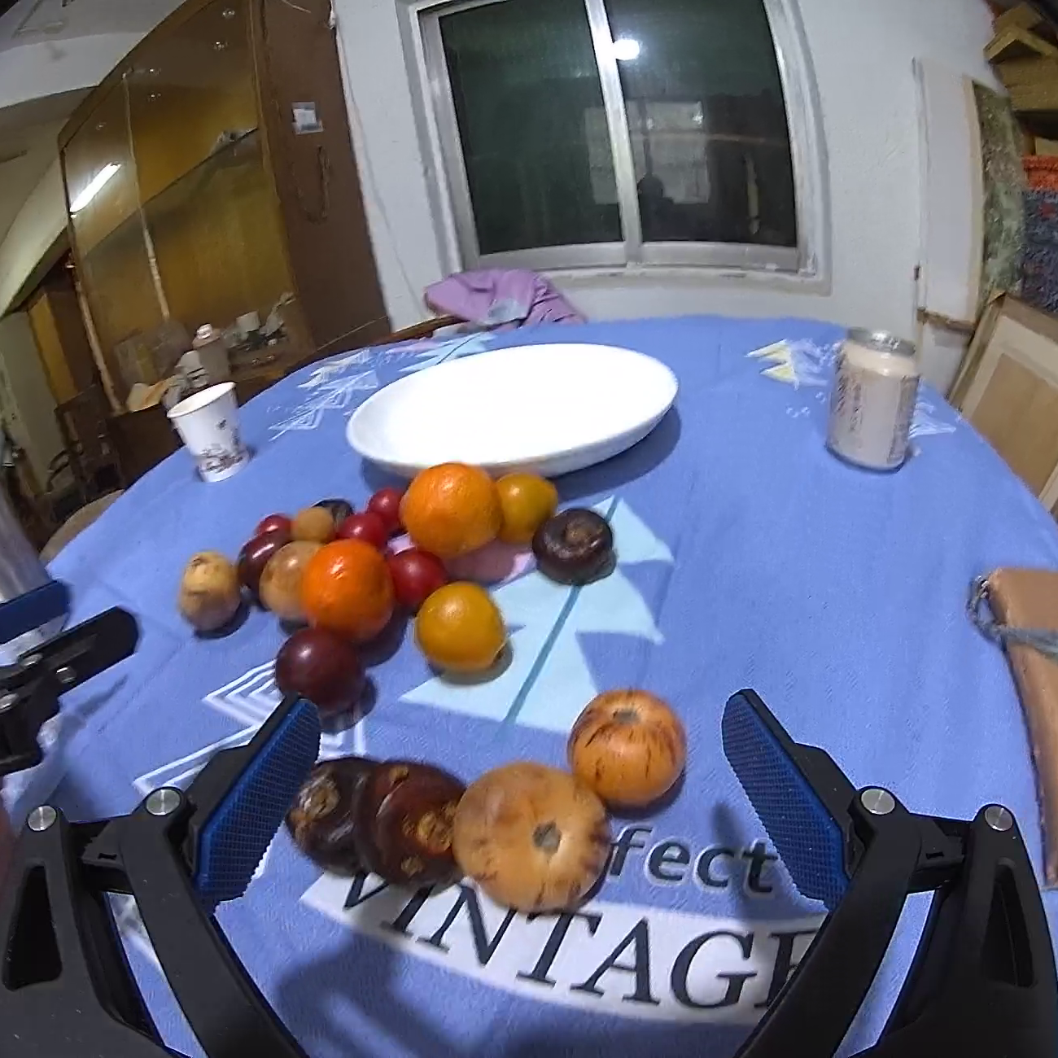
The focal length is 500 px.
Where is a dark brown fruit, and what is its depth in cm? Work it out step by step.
Position in the image: (575, 541)
Opposite edges: (536, 560), (612, 534)
Size in pixels = √((612 − 536)² + (560 − 534)²) = 80 px
Physical size ≈ 3.9 cm
Depth = focal length × physical size ÷ size in pixels = 500 × 3.9 ÷ 80 = 24.4 cm
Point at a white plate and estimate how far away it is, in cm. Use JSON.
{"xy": [544, 409], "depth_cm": 41.2}
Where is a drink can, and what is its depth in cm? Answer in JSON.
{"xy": [874, 395], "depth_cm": 25.6}
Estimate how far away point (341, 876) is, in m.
0.138
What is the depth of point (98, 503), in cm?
145.1
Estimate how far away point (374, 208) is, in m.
1.285
